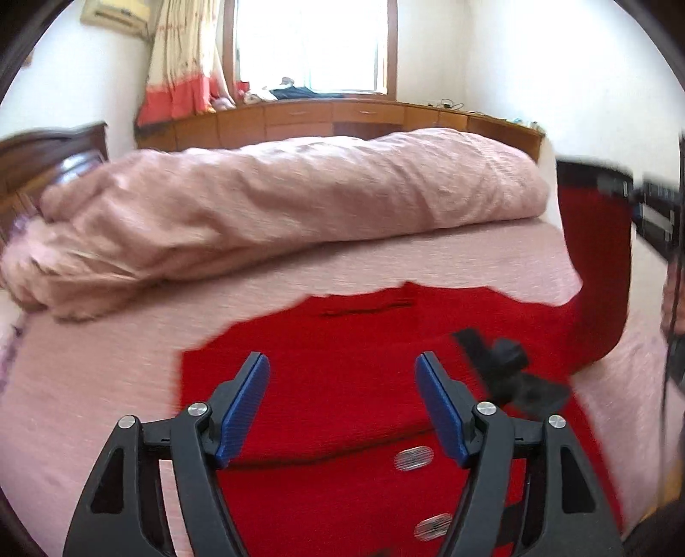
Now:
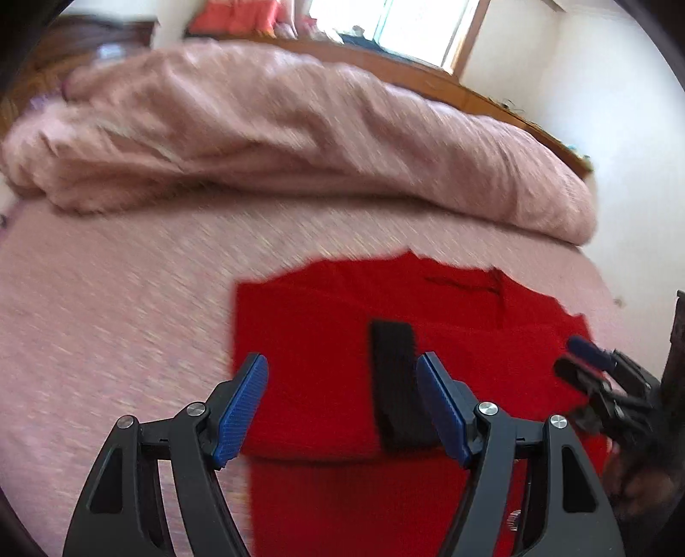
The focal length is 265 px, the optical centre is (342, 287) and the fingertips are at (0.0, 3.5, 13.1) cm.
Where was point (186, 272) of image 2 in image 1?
[151, 351]
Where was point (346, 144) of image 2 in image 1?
[238, 224]
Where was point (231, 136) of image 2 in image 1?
[156, 248]
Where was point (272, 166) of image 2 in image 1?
[193, 260]
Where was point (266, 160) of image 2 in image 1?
[187, 257]
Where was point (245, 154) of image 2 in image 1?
[170, 257]
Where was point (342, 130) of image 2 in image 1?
[231, 215]
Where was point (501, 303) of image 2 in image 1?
[413, 313]
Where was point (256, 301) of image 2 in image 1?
[190, 363]
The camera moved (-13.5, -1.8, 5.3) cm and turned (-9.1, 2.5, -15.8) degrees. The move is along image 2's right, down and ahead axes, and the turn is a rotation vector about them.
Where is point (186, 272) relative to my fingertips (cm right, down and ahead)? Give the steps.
Match in image 1: (151, 351)
Lens distortion: too large to triangulate
Estimated depth ≈ 22.9 cm
Right of the camera ≈ -15.5 cm
Down from the camera ≈ -1.5 cm
From the fingertips = (right, down, depth) − fingertips = (-15.5, -1.5, 22.9) − (0.0, 3.5, 13.1) = (-15.5, -5.0, 9.8) cm
Would closing now pinch that exact spot? no
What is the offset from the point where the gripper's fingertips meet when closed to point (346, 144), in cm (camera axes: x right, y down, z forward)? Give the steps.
Match in image 1: (238, 224)
Lens distortion: too large to triangulate
Estimated depth ≈ 28.0 cm
Right of the camera ≈ 0.4 cm
Down from the camera ≈ -17.0 cm
From the fingertips = (right, down, depth) − fingertips = (0.4, -17.0, 28.0) − (0.0, 3.5, 13.1) = (0.4, -20.5, 14.9) cm
Would closing now pinch that exact spot? no
